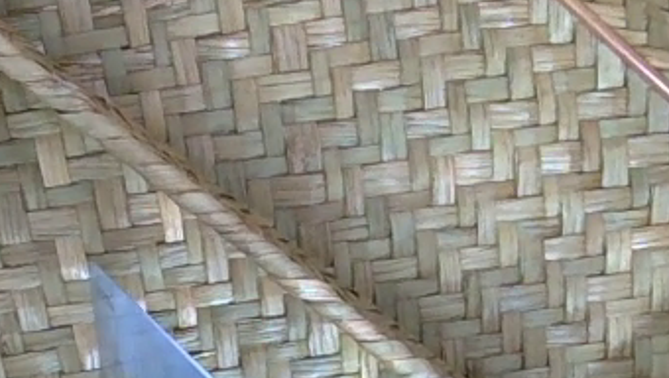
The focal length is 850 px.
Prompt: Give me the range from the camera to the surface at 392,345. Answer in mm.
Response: Approximately 160 millimetres

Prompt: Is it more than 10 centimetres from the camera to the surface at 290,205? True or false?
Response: True

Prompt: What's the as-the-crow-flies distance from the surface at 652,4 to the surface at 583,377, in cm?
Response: Approximately 9.6 centimetres

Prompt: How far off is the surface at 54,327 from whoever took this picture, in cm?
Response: Approximately 20.2 centimetres

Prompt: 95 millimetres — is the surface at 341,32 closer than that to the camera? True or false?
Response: False

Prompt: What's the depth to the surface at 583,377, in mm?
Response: Approximately 244 millimetres

